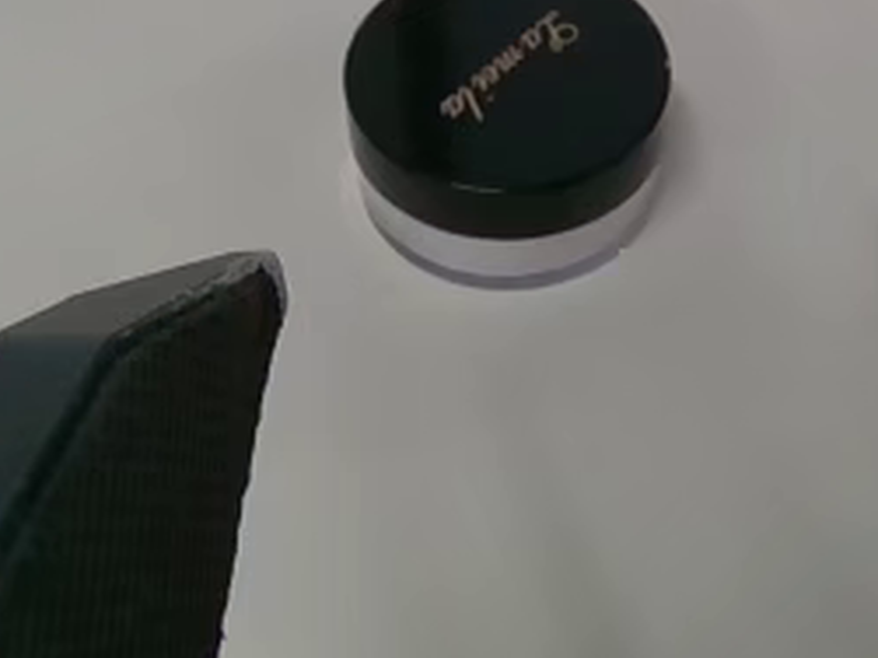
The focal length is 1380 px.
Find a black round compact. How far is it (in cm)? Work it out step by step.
Pixel: (505, 78)
Opposite edges: (351, 122), (659, 122)
Size in the image = 659 - 351 = 308 px
Real size ≈ 4.8 cm
Depth = focal length · real size / size in the image = 1380 · 4.8 / 308 = 21.5 cm
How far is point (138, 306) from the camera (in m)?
0.084
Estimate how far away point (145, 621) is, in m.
0.075
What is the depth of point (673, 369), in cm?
21.4
